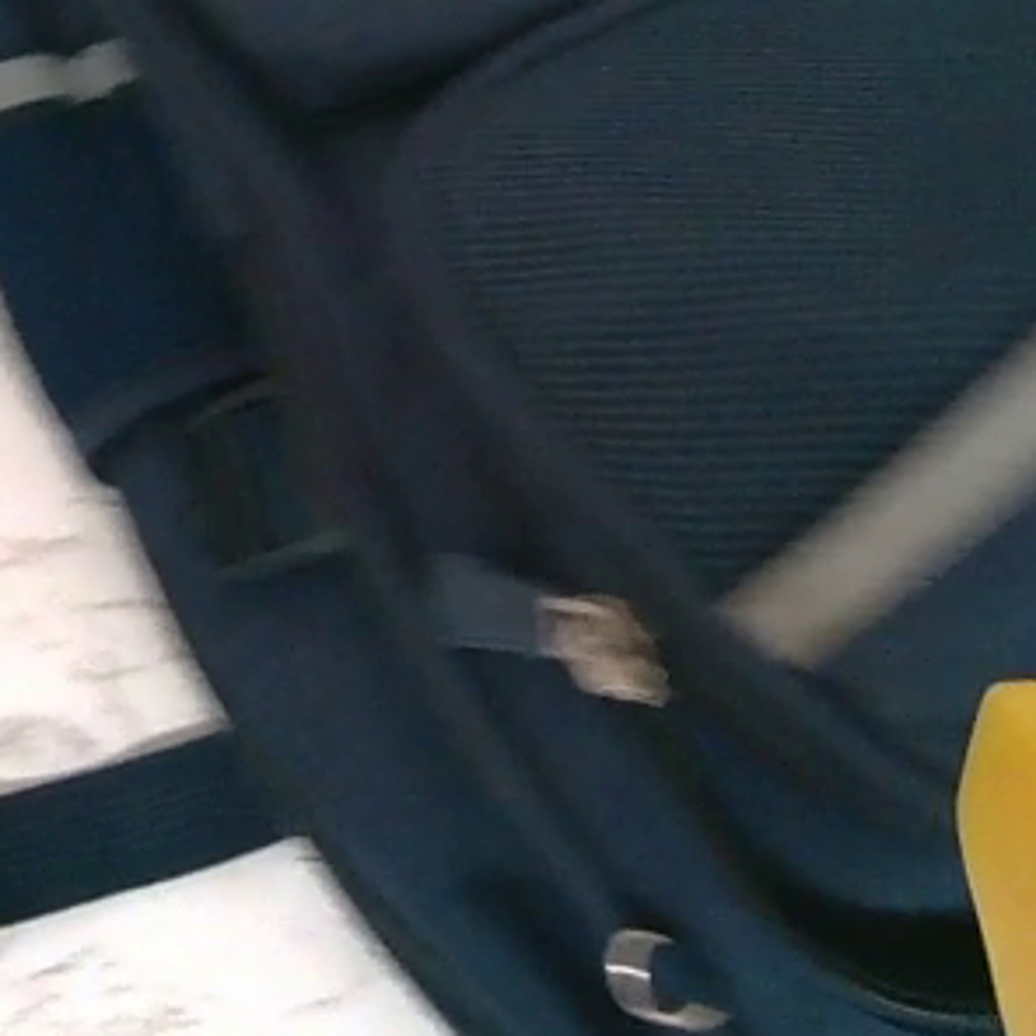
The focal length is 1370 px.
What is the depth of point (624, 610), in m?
0.180
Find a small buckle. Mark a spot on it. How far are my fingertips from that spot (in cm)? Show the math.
Where the fingertips would meet: at (469, 752), depth ≈ 9.5 cm
Small buckle: at (603, 638), depth ≈ 17.9 cm
Ahead = object depth − fingertip depth = 17.9 − 9.5 = 8.4 cm
Right of the fingertips ≈ 1.9 cm
Down from the fingertips ≈ 1.1 cm
Distance = √(ahead² + right² + down²) = √(8.4² + 1.9² + 1.1²) = 8.7 cm
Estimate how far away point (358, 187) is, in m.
0.240
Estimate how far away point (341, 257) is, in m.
0.231
